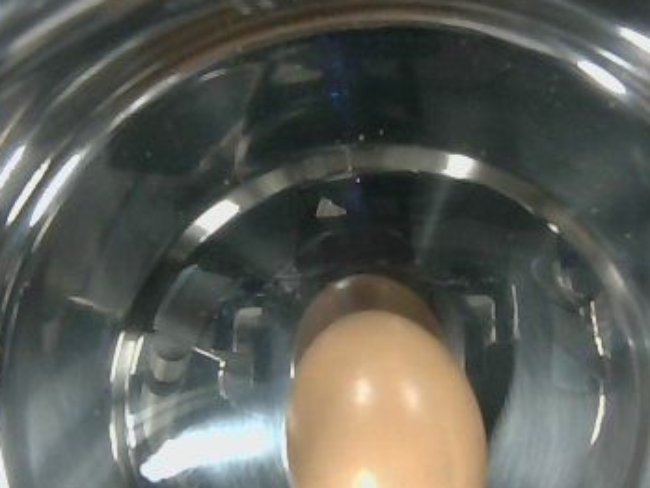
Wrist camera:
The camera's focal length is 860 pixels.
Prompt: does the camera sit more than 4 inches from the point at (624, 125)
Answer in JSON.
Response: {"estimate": true}

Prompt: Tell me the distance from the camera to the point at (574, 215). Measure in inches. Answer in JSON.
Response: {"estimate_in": 7.8}

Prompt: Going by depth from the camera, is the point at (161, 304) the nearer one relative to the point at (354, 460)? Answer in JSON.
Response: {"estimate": false}

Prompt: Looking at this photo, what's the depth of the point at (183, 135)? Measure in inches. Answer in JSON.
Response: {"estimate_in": 6.9}

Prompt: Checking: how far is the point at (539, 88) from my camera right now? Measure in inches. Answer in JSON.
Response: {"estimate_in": 6.9}

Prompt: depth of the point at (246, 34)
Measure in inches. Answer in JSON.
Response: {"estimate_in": 6.2}

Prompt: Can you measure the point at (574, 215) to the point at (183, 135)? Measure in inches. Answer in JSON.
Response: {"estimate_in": 3.5}

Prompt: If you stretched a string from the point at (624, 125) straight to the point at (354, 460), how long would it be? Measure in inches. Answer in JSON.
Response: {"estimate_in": 3.4}

